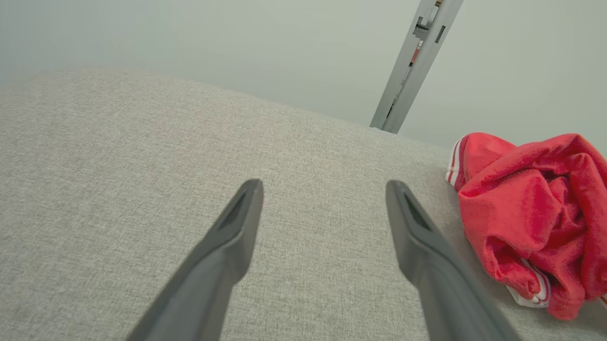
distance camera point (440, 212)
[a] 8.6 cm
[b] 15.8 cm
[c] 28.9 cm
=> c
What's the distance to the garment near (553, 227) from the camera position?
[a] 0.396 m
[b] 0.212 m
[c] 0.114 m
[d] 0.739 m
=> b
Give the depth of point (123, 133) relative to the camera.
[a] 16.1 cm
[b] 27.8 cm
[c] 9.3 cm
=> b
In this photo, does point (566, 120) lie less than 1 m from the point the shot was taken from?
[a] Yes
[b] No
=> a
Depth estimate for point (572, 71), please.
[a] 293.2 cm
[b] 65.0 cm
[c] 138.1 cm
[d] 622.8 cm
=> b
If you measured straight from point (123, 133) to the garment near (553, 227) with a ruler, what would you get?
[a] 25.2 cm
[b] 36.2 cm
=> b
